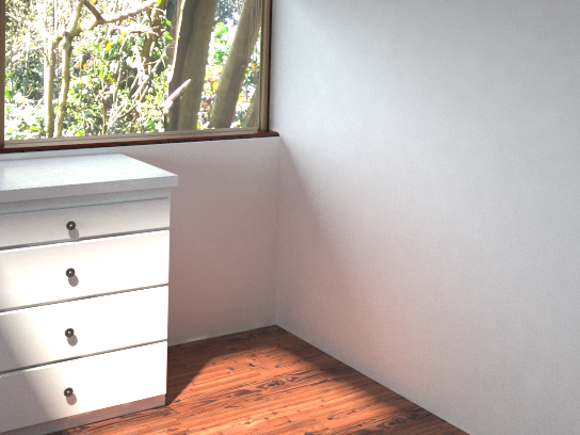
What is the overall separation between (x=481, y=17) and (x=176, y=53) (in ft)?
5.12

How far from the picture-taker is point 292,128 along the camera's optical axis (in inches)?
170

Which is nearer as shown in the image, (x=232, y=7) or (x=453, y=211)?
(x=453, y=211)

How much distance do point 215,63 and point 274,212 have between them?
758mm

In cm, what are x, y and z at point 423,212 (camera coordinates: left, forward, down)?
(-51, 357, -2)

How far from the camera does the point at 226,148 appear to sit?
428cm

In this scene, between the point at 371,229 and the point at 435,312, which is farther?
the point at 371,229

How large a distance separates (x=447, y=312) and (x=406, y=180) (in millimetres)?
525

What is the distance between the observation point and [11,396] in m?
3.38

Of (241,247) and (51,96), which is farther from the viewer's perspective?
(241,247)

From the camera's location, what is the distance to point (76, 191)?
11.0 feet

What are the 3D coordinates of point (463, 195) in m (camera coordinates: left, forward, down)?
(-0.63, 3.36, -0.08)

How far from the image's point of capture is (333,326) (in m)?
4.19

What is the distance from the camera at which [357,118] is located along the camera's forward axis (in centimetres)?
388

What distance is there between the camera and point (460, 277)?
3.43 meters

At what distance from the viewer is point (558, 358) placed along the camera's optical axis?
3059 millimetres

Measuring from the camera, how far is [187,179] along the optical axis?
13.8 ft

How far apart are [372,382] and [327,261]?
556mm

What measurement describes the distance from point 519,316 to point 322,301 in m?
1.23

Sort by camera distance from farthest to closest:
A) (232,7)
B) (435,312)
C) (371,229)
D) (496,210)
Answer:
(232,7)
(371,229)
(435,312)
(496,210)

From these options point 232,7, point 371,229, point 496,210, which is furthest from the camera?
point 232,7

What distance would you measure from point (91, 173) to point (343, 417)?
1303 millimetres

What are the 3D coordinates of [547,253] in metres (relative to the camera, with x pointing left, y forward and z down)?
(-0.84, 3.04, 0.12)
